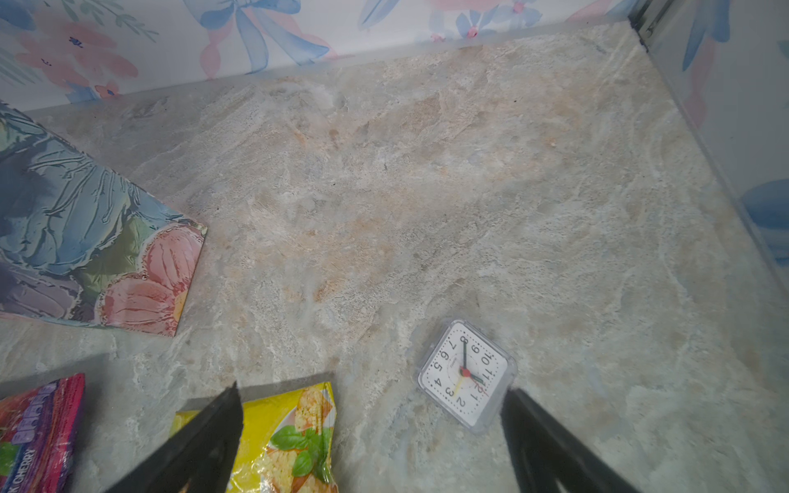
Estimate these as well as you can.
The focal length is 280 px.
<question>I need to know whether the yellow packet at (283, 457) is less than 70 mm from the hand's fingertips. Format: JSON</question>
<answer>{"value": false}</answer>
